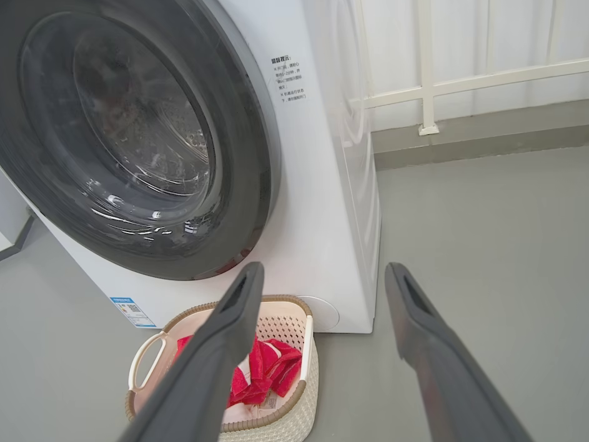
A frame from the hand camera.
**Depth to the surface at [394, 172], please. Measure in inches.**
47.6

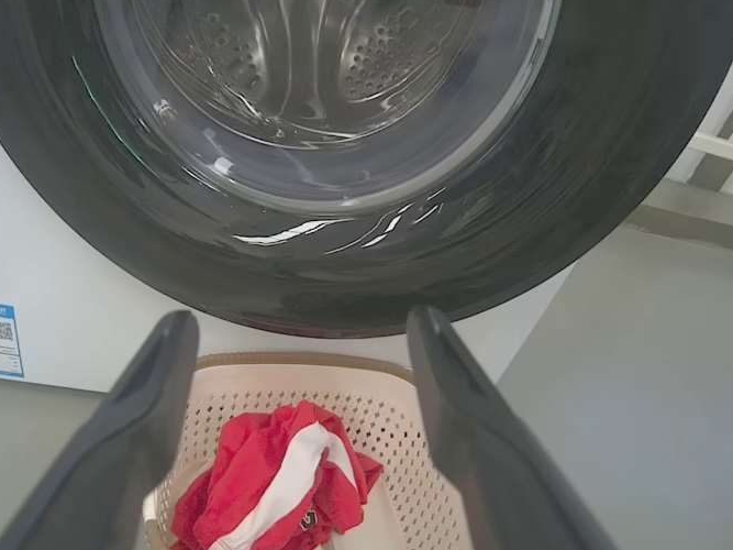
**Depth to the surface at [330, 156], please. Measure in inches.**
19.0

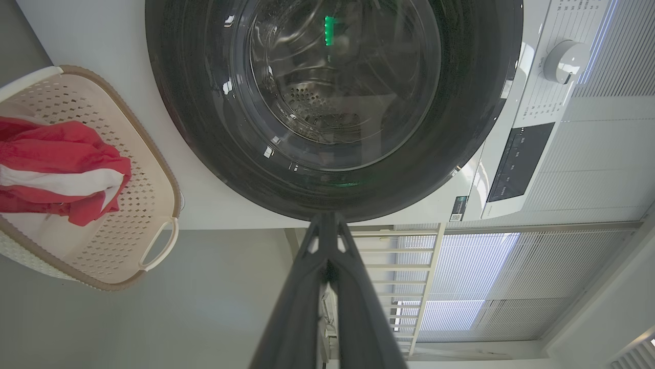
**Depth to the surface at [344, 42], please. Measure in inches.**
15.2

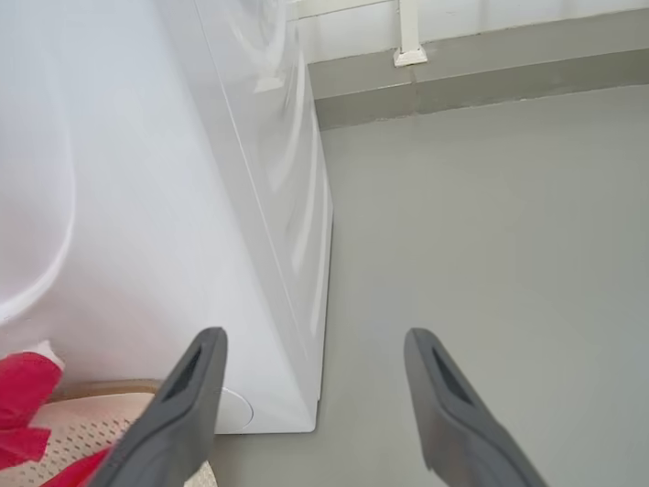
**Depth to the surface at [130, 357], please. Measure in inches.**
15.5

